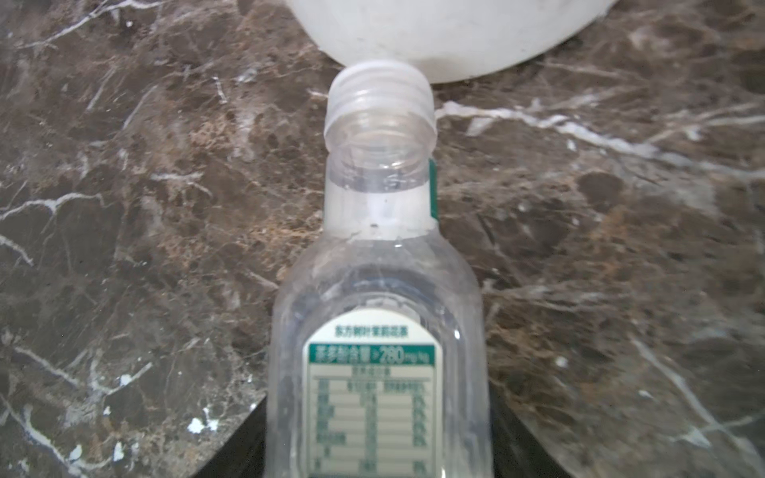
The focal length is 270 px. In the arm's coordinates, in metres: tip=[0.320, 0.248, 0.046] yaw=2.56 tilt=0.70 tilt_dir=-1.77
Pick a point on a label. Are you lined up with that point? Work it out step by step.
Label: at (373, 369)
Spot straight below the gripper: (379, 389)
Error right in the picture ≈ 0.010 m, ignoring height (the point only appears left of the landing spot because of the viewpoint)
Error up in the picture ≈ 0.016 m
Picture right, in the arm's axes = (cos(yaw), sin(yaw)) = (cos(2.56), sin(2.56)) = (-0.836, 0.549)
Picture up, in the arm's axes = (-sin(yaw), cos(yaw)) = (-0.549, -0.836)
Move = error right × picture right + error up × picture up = 0.010 × (-0.836, 0.549) + 0.016 × (-0.549, -0.836) = (-0.017, -0.008) m
Target = tip + move = (0.320, 0.248) + (-0.017, -0.008) = (0.303, 0.240) m
Length of the move = √((-0.017)² + (-0.008)²) = 0.019 m
Lined up (within 0.02 m)? 0.019 < 0.02, so yes
